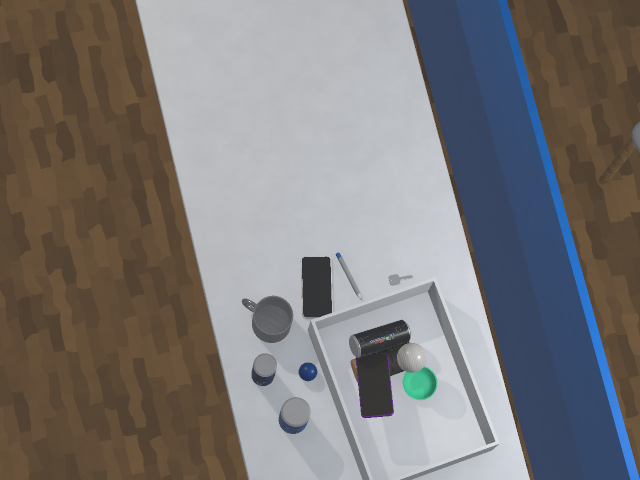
<question>I want to know how far the phone seen at (316, 286) is from the camera. Reply in plain English.</question>
<answer>The distance from the camera to the phone seen at (316, 286) is 465 cm.</answer>
<question>What's the range from the camera to the ball seen at (411, 357)? Reply in plain English.</question>
<answer>The depth of the ball seen at (411, 357) is 449 cm.</answer>
<question>Distance from the point at (341, 399) to the can seen at (379, 338)? Reply in plain English.</question>
<answer>The can seen at (379, 338) and the point at (341, 399) sit about 16 cm from each other.</answer>
<question>ok so the point at (207, 472) and the point at (341, 399), which one is further away from the camera in this shot
Reply in plain English.</question>
<answer>Comparing the point at (341, 399) and the point at (207, 472), the more distant object is the point at (207, 472).</answer>
